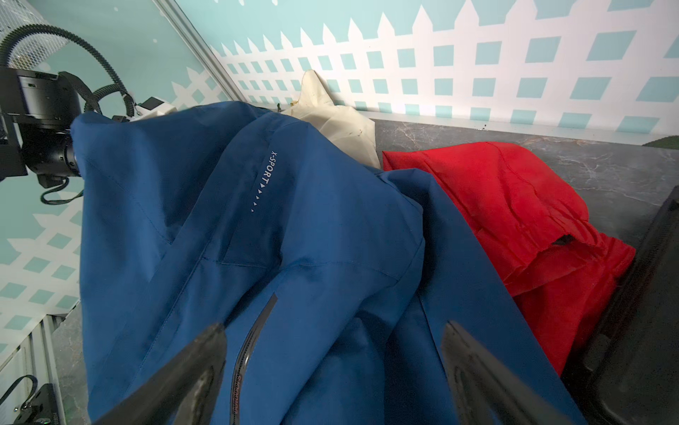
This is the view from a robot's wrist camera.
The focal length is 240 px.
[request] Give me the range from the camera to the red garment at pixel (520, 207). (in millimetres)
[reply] 240
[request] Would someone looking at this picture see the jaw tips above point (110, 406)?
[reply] yes
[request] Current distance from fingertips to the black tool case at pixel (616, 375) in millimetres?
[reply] 218
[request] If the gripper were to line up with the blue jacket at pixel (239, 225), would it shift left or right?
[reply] left
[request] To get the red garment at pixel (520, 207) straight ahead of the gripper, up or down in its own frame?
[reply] down
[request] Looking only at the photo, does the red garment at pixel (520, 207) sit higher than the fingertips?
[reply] yes
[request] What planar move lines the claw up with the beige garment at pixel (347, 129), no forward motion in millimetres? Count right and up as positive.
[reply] [+21, +13]
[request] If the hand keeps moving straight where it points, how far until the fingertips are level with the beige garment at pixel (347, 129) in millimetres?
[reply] 374
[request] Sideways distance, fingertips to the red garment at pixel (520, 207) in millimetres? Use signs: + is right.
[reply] +186
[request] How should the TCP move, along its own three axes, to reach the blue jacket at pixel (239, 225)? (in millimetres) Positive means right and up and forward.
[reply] [-93, -29, +132]
